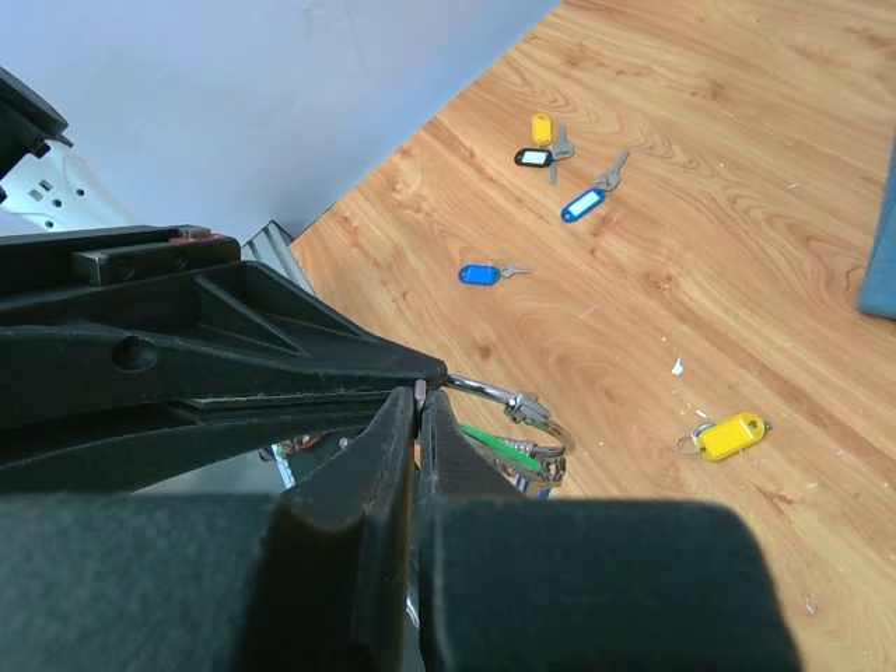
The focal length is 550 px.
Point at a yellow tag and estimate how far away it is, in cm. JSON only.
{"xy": [723, 440], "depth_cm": 39.3}
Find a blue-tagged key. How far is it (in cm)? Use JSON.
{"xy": [590, 199], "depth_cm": 55.0}
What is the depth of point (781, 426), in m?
0.386
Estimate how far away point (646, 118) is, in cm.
57.1
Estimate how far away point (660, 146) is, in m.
0.545
